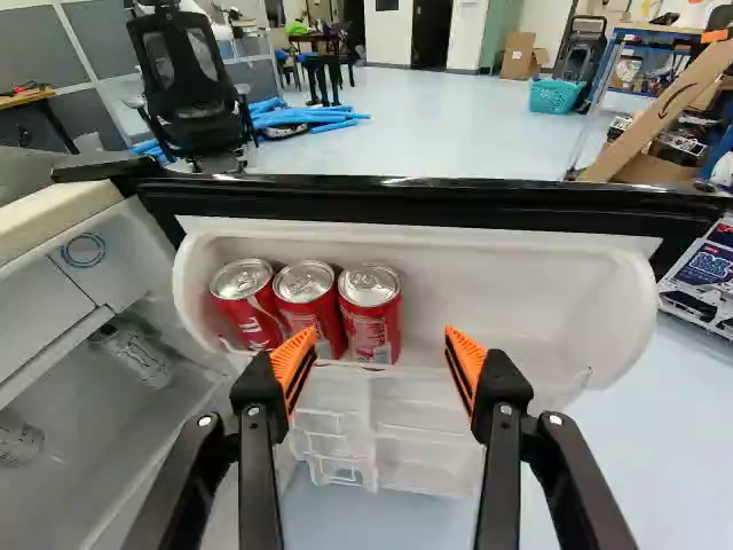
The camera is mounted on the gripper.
Q1. If an object sitting exactly at the photo's centre swapped places with the fridge at pixel 545,269, which way would the fridge at pixel 545,269 move, right or left?
A1. left

Q2. Would a sticker reading 'bigger of the pair' be misplaced if it went on the turquoise basket at pixel 551,96 rather than the red metal can at pixel 370,287?
A2. no

Q3. If a scanner bar swept this photo starting at its right side, which would it pass over sooner, the outermost can at pixel 123,340 or the red metal can at pixel 370,287?
A3. the red metal can

Q4. If I'm setting the red metal can at pixel 370,287 down, will it need more room than the turquoise basket at pixel 551,96?
A4. no

Q5. For someone being photographed and looking back at this camera, is the fridge at pixel 545,269 on their left or right?
A5. left

Q6. A robot ignoring depth compares the image sizes of the red metal can at pixel 370,287 and the outermost can at pixel 123,340. Would it overestimate or underestimate the true size of the red metal can at pixel 370,287 relative to the outermost can at pixel 123,340?
A6. overestimate

